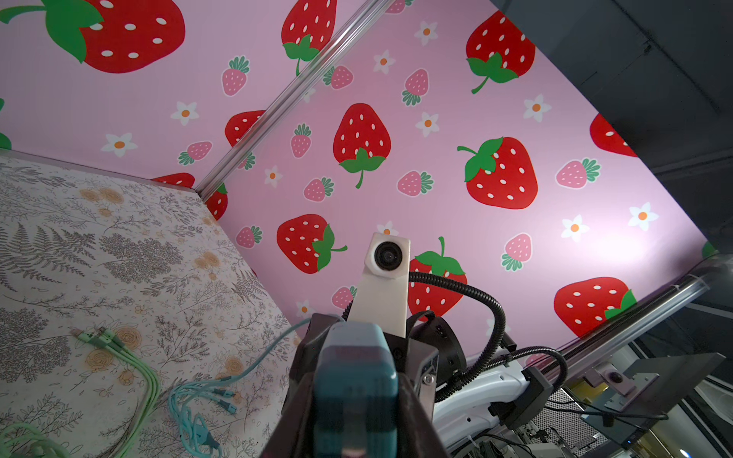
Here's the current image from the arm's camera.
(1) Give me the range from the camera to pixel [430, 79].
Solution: 70cm from the camera.
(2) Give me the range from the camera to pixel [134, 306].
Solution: 42cm from the camera.
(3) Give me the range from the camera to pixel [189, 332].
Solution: 46cm from the camera.
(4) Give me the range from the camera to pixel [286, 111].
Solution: 79cm from the camera.
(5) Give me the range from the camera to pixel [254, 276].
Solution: 75cm from the camera.
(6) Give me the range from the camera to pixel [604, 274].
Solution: 64cm from the camera.
